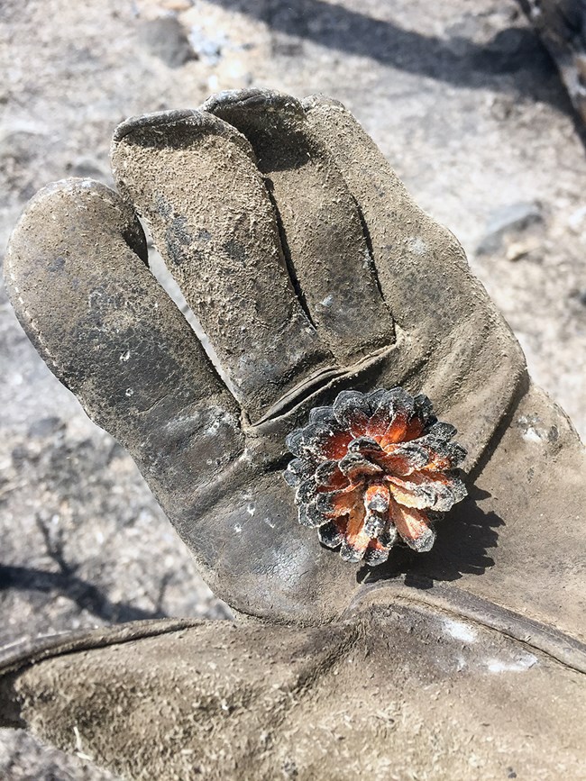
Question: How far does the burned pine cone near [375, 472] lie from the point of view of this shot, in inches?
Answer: 11.3 inches.

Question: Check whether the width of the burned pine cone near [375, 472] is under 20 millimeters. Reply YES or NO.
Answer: NO.

